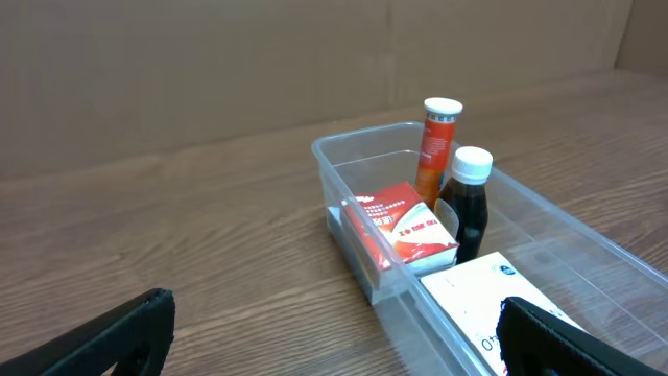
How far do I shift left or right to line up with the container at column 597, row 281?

For the fingers to line up with the container at column 597, row 281, the hand should shift 181 millimeters right.

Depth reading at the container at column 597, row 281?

Relative to the camera, the container at column 597, row 281 sits at a depth of 231 millimeters.

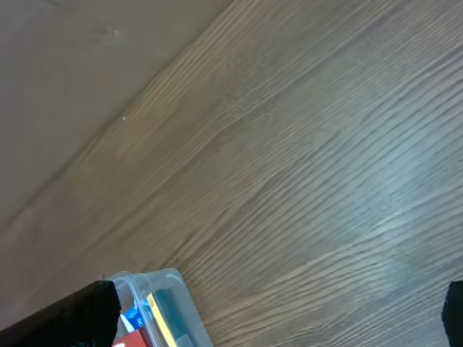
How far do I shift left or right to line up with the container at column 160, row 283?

For the fingers to line up with the container at column 160, row 283, the hand should shift 165 millimeters left.

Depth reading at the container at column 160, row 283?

Relative to the camera, the container at column 160, row 283 sits at a depth of 480 millimeters.

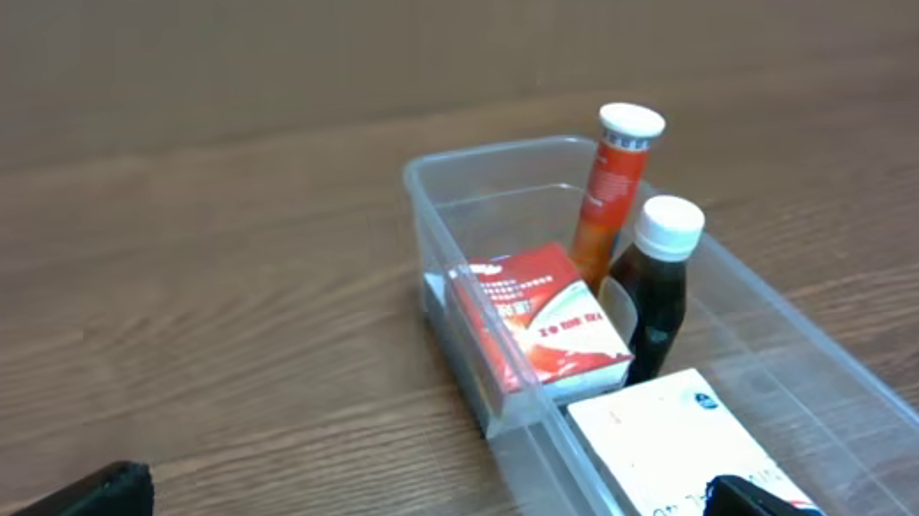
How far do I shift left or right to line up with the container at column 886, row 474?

For the fingers to line up with the container at column 886, row 474, the hand should shift 191 millimeters right.

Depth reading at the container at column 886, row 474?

Relative to the camera, the container at column 886, row 474 sits at a depth of 235 millimeters.

